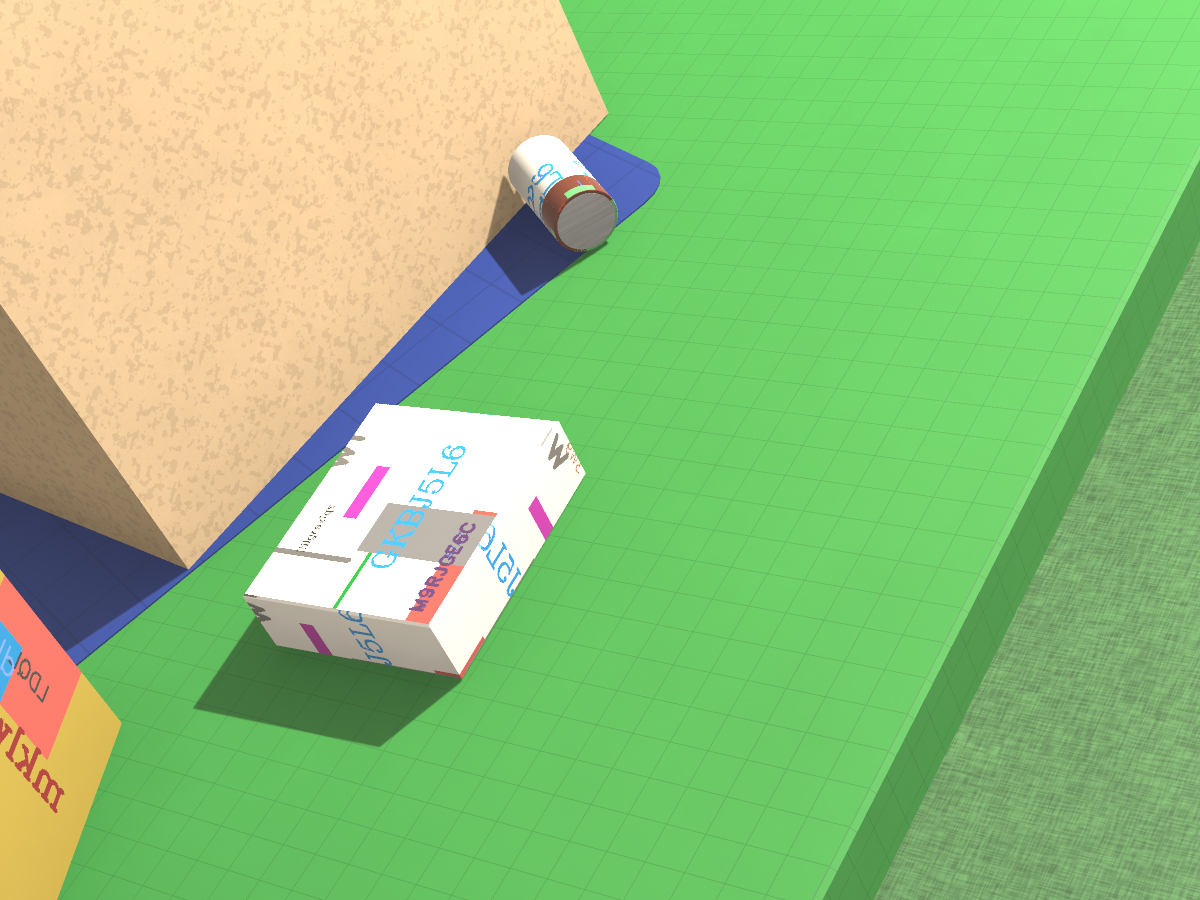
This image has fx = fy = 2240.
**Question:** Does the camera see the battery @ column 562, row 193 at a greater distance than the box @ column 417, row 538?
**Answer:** Yes

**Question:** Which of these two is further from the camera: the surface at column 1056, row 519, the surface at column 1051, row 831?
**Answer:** Of the two, the surface at column 1056, row 519 and the surface at column 1051, row 831, the farther is the surface at column 1051, row 831.

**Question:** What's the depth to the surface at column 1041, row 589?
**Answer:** In this image, the depth of the surface at column 1041, row 589 is roughly 64.0 inches.

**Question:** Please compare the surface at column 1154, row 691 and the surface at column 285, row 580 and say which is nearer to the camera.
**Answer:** Of the surface at column 1154, row 691 and the surface at column 285, row 580, the shallower in depth is the surface at column 285, row 580.

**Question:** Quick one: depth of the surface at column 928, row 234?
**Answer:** The surface at column 928, row 234 sits 31.0 inches from the camera.

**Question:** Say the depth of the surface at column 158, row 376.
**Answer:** From where the picture was taken, the surface at column 158, row 376 is about 30.4 inches away.

